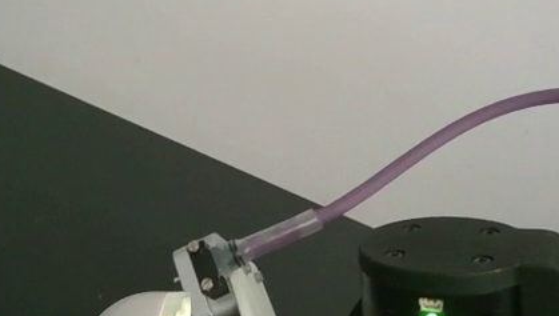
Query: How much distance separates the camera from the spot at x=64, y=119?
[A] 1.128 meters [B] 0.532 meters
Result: [B] 0.532 meters
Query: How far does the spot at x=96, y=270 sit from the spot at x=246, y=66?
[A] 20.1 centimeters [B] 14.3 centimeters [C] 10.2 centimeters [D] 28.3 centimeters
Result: [D] 28.3 centimeters
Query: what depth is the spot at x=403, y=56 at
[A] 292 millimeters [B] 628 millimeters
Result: [B] 628 millimeters
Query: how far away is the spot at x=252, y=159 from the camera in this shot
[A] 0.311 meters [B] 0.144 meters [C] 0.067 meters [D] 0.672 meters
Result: [D] 0.672 meters
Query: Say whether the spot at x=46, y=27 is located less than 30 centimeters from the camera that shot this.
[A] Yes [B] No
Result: [B] No
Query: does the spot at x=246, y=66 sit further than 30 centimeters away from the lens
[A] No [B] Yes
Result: [B] Yes
